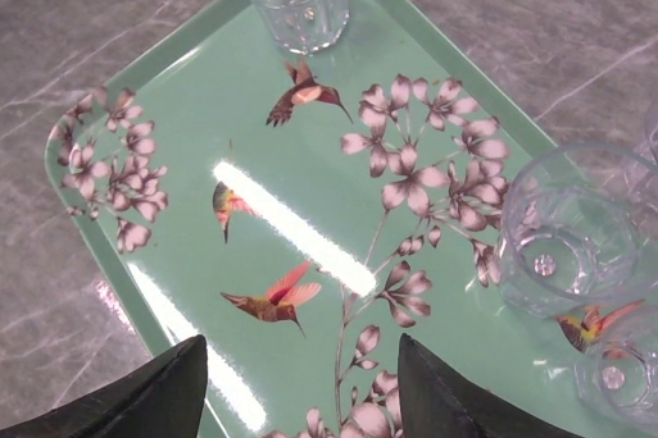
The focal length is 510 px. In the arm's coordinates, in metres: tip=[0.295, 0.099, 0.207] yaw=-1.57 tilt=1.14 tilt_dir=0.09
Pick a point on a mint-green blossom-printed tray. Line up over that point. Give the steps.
Mint-green blossom-printed tray: at (252, 219)
Going straight down, the gripper lands at: (368, 388)
Gap right in the image ≈ -0.083 m
Gap up in the image ≈ 0.125 m
Image right, in the arm's axes = (cos(yaw), sin(yaw)) = (cos(-1.57), sin(-1.57)) = (0.001, -1.000)
Image up, in the arm's axes = (-sin(yaw), cos(yaw)) = (1.000, 0.001)
Move = gap right * image right + gap up * image up = -0.083 * (0.001, -1.000) + 0.125 * (1.000, 0.001) = (0.125, 0.083) m
Target = tip + move = (0.295, 0.099) + (0.125, 0.083) = (0.420, 0.182) m
Length of the move = sqrt(0.125^2 + 0.083^2) = 0.150 m
Lined up to begin with (within 0.02 m)? 0.150 >= 0.02, so no
